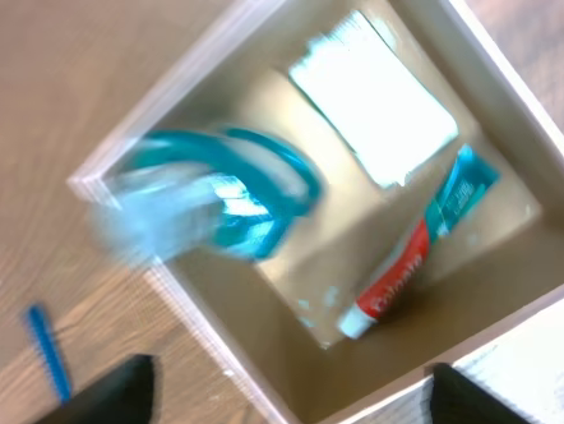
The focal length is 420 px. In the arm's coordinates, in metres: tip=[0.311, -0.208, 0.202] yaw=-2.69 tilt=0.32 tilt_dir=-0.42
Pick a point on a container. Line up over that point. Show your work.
Container: at (545, 242)
Where the gripper would land: (350, 219)
Offset right in the picture ≈ 0.113 m
Offset up in the picture ≈ -0.001 m
Picture right, in the arm's axes = (cos(yaw), sin(yaw)) = (cos(-2.69), sin(-2.69)) = (-0.900, -0.436)
Picture up, in the arm's axes = (-sin(yaw), cos(yaw)) = (0.436, -0.900)
Move = offset right × picture right + offset up × picture up = 0.113 × (-0.900, -0.436) + (-0.001) × (0.436, -0.900) = (-0.102, -0.048) m
Goal = tip + move = (0.311, -0.208) + (-0.102, -0.048) = (0.209, -0.256) m
Length of the move = √((-0.102)² + (-0.048)²) = 0.113 m
Already lined up (within 0.02 m)? 0.113 ≥ 0.02, so no
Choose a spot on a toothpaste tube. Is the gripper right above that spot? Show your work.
Toothpaste tube: at (471, 179)
Where the gripper would land: (350, 219)
Offset right in the picture ≈ 0.075 m
Offset up in the picture ≈ 0.031 m
Picture right, in the arm's axes = (cos(yaw), sin(yaw)) = (cos(-2.69), sin(-2.69)) = (-0.900, -0.436)
Picture up, in the arm's axes = (-sin(yaw), cos(yaw)) = (0.436, -0.900)
Move = offset right × picture right + offset up × picture up = 0.075 × (-0.900, -0.436) + 0.031 × (0.436, -0.900) = (-0.054, -0.061) m
Goal = tip + move = (0.311, -0.208) + (-0.054, -0.061) = (0.257, -0.269) m
Length of the move = √((-0.054)² + (-0.061)²) = 0.081 m
Lined up (within 0.02 m)? 0.081 ≥ 0.02, so no
